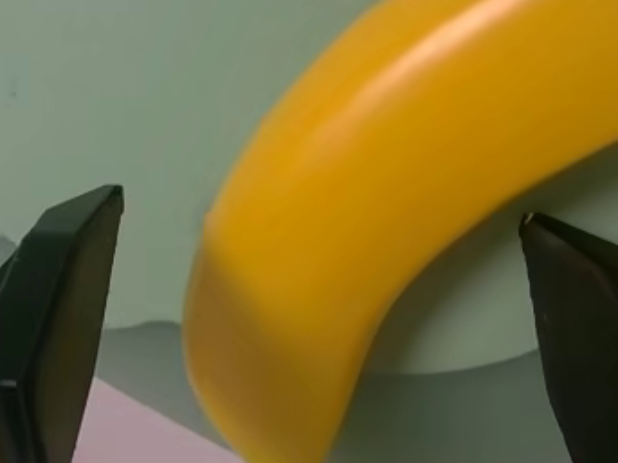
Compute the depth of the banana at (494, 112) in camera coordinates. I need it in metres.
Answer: About 0.100m.
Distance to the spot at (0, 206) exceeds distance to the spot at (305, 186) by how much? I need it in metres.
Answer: About 0.062m.
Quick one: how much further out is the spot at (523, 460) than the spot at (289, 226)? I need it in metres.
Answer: About 0.045m.
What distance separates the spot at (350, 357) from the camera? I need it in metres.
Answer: About 0.126m.
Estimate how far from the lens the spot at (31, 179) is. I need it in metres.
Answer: About 0.167m.
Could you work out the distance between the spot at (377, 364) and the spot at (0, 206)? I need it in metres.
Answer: About 0.099m.
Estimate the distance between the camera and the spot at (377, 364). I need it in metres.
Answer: About 0.158m.
